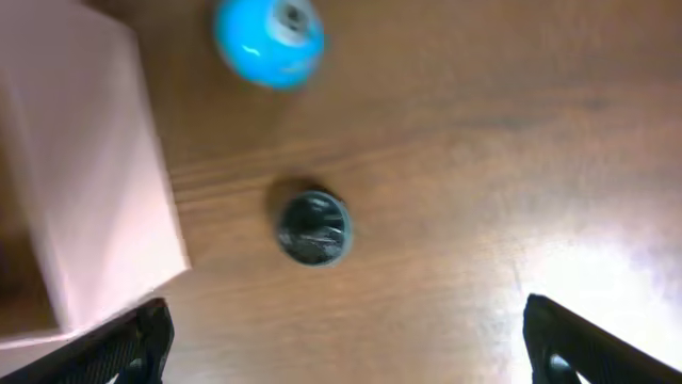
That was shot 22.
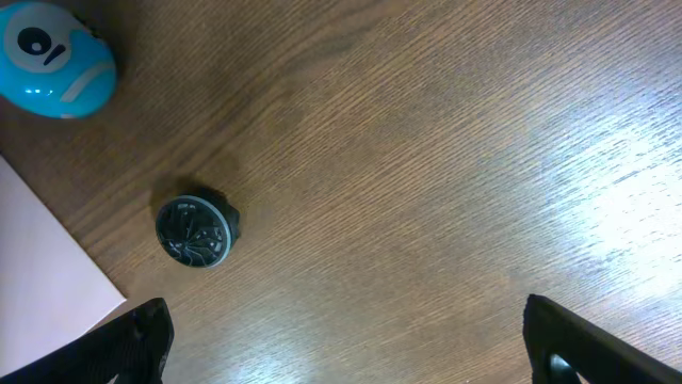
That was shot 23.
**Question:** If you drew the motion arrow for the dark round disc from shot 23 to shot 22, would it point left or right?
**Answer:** right

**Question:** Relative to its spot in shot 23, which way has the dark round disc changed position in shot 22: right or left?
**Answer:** right

